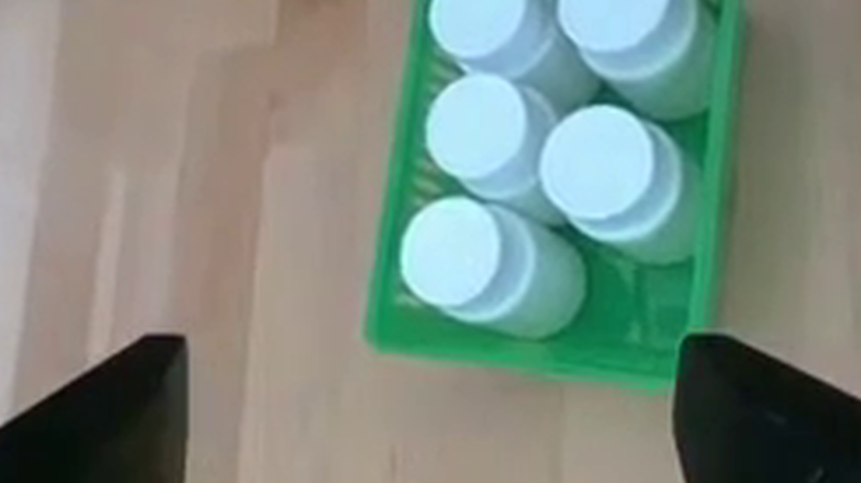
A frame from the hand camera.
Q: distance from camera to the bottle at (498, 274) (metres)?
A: about 0.358 metres
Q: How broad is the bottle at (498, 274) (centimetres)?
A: about 3.8 centimetres
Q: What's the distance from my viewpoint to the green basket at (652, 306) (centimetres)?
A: about 39.2 centimetres
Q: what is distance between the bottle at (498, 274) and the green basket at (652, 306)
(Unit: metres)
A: about 0.070 metres
